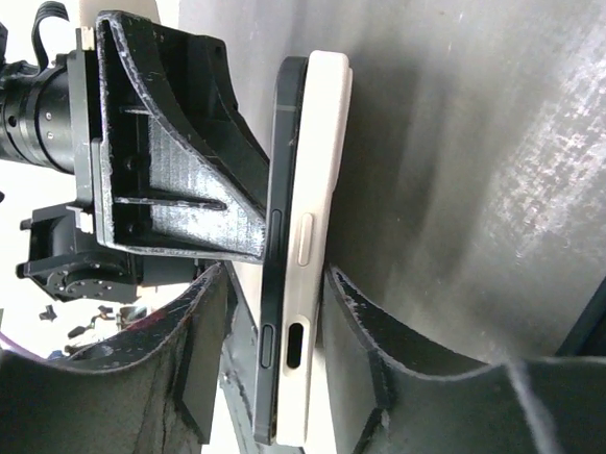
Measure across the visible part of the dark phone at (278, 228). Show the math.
Real size ≈ 13.3 cm
Endpoints: (260, 441), (293, 57)
Apparent size = √((293 − 260)² + (441 − 57)²) = 385 px
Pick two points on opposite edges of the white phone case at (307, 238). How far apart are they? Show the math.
Real size ≈ 13.7 cm
Endpoints: (281, 444), (332, 53)
Apparent size = √((332 − 281)² + (444 − 53)²) = 394 px
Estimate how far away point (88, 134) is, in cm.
17.7
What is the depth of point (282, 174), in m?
0.122
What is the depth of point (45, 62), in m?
0.218
